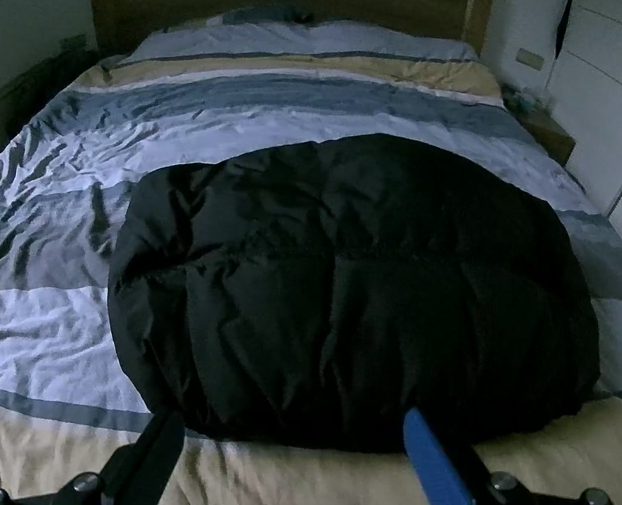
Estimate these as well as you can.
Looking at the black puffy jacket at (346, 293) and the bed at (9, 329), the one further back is the bed.
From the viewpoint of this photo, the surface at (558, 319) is 27.1 centimeters away.
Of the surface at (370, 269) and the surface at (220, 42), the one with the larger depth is the surface at (220, 42).
